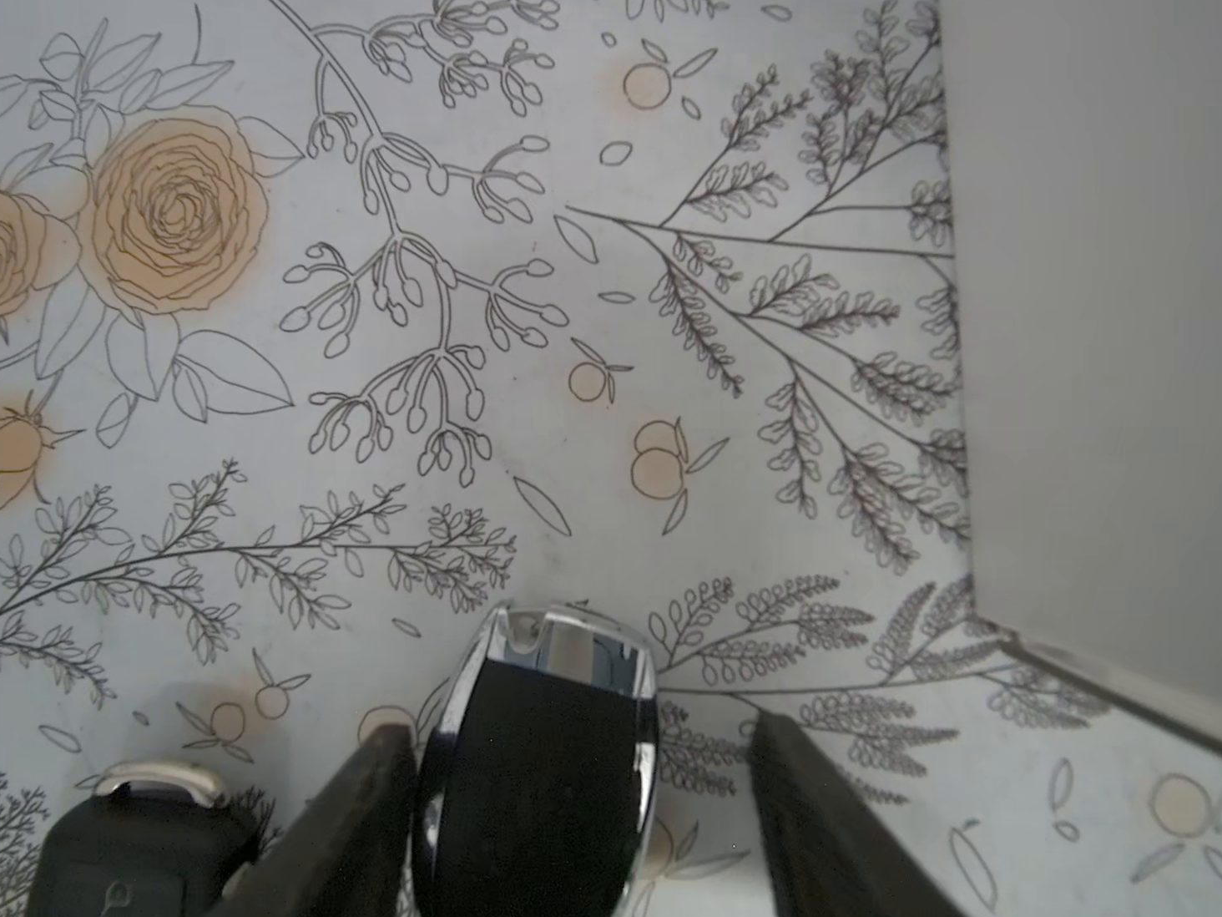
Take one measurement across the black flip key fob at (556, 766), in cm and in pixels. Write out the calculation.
Real span ≈ 3.5 cm
Endpoints: (423, 759), (655, 772)
Span in the image = √((655 - 423)² + (772 - 759)²) = 232 px
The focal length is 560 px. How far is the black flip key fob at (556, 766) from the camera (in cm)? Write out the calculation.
Depth = focal length × real span / span in the image = 560 × 3.5 / 232 = 8.4 cm
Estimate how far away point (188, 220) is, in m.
0.114
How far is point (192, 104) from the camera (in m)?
0.116
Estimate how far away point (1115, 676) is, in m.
0.085
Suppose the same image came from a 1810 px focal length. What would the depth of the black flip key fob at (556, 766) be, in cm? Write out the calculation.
Depth = focal length × real span / span in the image = 1810 × 3.5 / 232 = 27.3 cm
